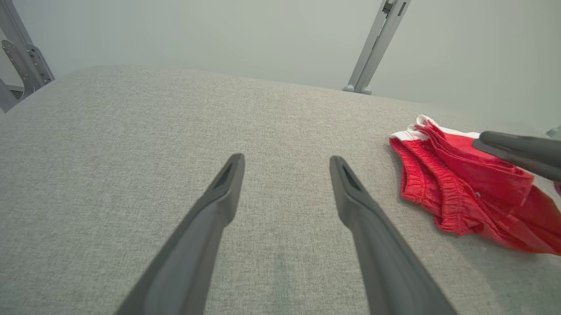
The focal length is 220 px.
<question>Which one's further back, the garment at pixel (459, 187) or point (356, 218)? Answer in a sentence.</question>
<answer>Between the garment at pixel (459, 187) and point (356, 218), the one lying at greater depth is the garment at pixel (459, 187).</answer>
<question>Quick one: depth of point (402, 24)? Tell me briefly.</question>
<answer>The distance between the lens and point (402, 24) is 0.572 m.</answer>
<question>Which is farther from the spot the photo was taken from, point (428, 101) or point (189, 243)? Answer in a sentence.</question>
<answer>Seen from the camera, of point (428, 101) and point (189, 243) the further one is point (428, 101).</answer>
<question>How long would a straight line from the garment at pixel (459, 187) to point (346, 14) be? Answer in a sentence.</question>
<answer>The estimated distance from point (346, 14) to the garment at pixel (459, 187) is 0.523 m.</answer>
